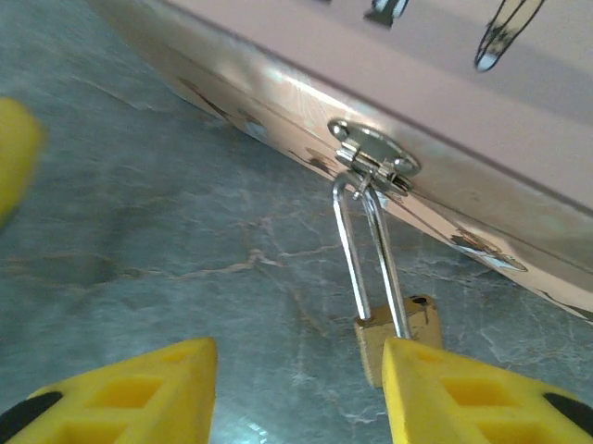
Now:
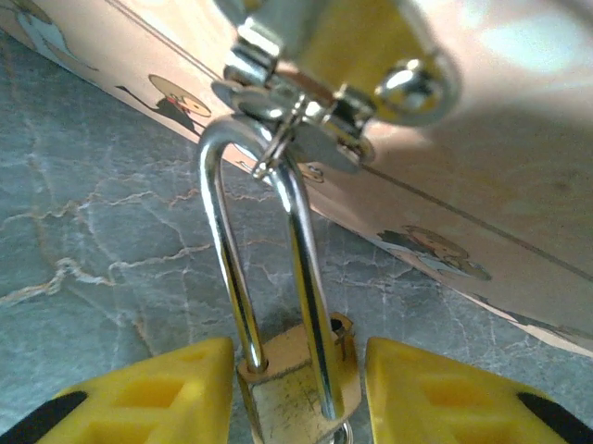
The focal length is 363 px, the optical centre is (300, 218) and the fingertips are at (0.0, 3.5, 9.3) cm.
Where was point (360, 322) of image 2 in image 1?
[445, 306]
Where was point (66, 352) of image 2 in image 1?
[254, 303]
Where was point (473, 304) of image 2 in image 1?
[549, 304]
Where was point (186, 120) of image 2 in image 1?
[325, 168]
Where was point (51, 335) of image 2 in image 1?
[247, 292]
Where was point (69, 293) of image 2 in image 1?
[257, 269]
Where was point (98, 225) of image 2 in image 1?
[273, 230]
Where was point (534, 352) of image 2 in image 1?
out of view
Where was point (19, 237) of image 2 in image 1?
[233, 235]
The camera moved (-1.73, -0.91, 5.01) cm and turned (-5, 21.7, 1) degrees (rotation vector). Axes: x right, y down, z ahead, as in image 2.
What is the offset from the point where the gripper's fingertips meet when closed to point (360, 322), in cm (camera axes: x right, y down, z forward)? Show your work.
Same point in image 1: (445, 306)
Lens distortion: small
Without the rotation = (445, 306) rotated by (5, -21.7, -1) degrees = (300, 267)
Shift in x = 300 − 360 = -60 px
Pixels from centre = 300 − 300 = 0 px
Depth = (focal length × move right − pixels from centre × move ahead) / shift = (363 × (-1.73) − 0 × 5.01) / (-60) = (-627.99 − 0) / (-60) = -627.99 / (-60) = 10.5 cm
Right of the camera = (x − centre x) × depth / focal length = (360 − 300) × 10.5 / 363 = 1.7 cm
Down from the camera = (y − centre y) × depth / focal length = (322 − 218) × 10.5 / 363 = 3.0 cm
From the fingertips = (right, down, depth) − fingertips = (1.7, 3.0, 10.5) − (0.0, 3.5, 9.3) = (1.7, -0.5, 1.2) cm
Would closing now pinch that exact spot? maybe
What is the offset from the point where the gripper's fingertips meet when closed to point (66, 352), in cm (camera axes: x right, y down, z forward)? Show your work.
Same point in image 1: (254, 303)
Lens distortion: small
Without the rotation = (254, 303) rotated by (5, -21.7, -1) degrees = (103, 281)
Shift in y = 281 − 352 = -71 px
Pixels from centre = 281 − 218 = 63 px
Depth = (focal length × move down − pixels from centre × move ahead) / shift = (363 × (-0.91) − 63 × 5.01) / (-71) = (-330.33 − 315.63) / (-71) = -645.96 / (-71) = 9.1 cm
Right of the camera = (x − centre x) × depth / focal length = (66 − 300) × 9.1 / 363 = -5.9 cm
Down from the camera = (y − centre y) × depth / focal length = (352 − 218) × 9.1 / 363 = 3.4 cm
From the fingertips = (right, down, depth) − fingertips = (-5.9, 3.4, 9.1) − (0.0, 3.5, 9.3) = (-5.9, -0.1, -0.2) cm
Would closing now pinch that exact spot? no
